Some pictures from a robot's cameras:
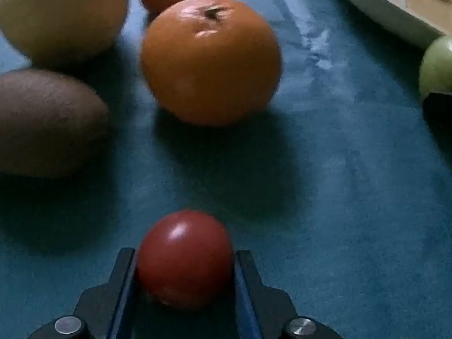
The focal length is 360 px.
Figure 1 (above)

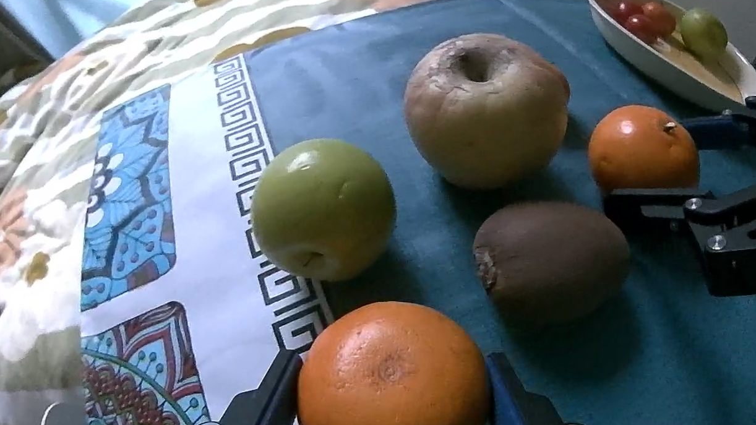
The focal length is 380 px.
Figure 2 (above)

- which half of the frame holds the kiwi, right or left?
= right
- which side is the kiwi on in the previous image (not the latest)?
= left
